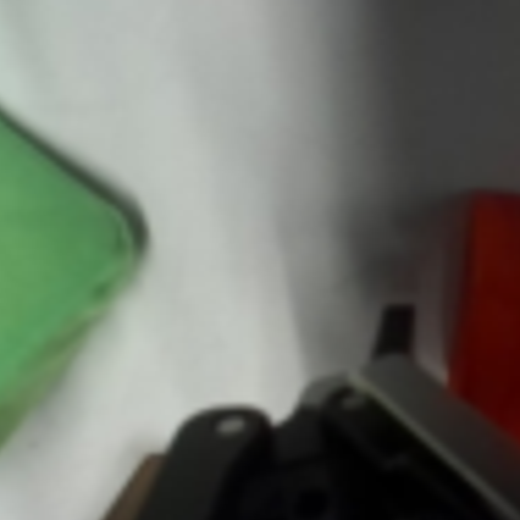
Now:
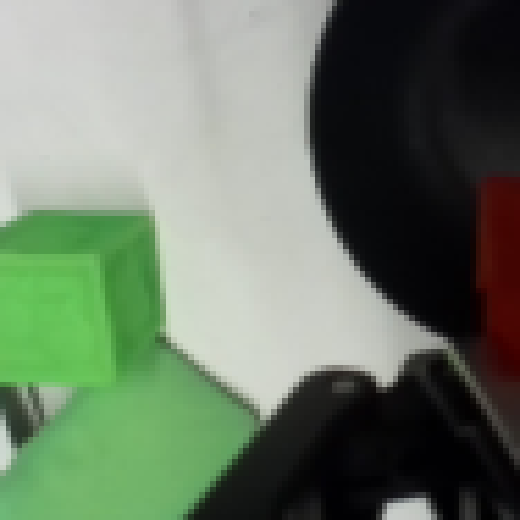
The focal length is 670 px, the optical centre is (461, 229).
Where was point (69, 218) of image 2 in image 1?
out of view
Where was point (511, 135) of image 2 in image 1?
out of view
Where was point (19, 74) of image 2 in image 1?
out of view
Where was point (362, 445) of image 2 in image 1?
on the gripper
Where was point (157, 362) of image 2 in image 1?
out of view
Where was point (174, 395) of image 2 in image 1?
out of view
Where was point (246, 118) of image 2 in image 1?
out of view
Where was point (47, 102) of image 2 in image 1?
out of view
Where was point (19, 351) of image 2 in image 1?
out of view
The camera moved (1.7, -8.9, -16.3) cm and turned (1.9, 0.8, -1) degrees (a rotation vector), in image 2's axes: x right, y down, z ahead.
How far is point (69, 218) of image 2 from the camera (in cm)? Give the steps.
Same point in image 1: out of view, so can't triangulate
Depth by eye ≈ 29.3 cm
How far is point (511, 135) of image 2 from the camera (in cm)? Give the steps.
Same point in image 1: out of view, so can't triangulate
Depth by eye ≈ 29.2 cm
